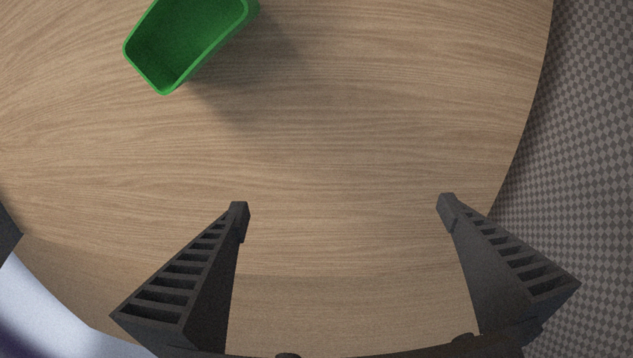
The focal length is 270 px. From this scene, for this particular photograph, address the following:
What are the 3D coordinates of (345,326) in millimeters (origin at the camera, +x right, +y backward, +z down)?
(261, -2186, 1337)

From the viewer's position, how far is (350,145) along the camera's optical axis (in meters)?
0.32

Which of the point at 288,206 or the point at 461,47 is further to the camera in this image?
the point at 288,206

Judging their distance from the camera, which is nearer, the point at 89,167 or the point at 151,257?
the point at 89,167

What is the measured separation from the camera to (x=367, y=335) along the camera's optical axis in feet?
7.76

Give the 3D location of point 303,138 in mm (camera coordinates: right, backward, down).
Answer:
(-15, -316, -48)

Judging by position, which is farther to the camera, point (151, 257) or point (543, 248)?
point (151, 257)

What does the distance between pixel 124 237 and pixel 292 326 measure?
214.1cm

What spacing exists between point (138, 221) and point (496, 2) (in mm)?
624

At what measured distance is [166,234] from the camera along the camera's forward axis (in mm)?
429

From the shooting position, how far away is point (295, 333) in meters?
2.31

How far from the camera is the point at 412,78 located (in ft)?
0.88

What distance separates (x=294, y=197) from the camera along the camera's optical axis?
14.58 inches

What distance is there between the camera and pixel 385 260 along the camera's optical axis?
45.8 cm

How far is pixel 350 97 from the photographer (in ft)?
0.93

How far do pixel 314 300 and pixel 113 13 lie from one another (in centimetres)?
201.2

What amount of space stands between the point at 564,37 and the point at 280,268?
0.63 meters

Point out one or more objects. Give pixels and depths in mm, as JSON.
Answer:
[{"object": "tray", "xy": [183, 38], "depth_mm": 238}]
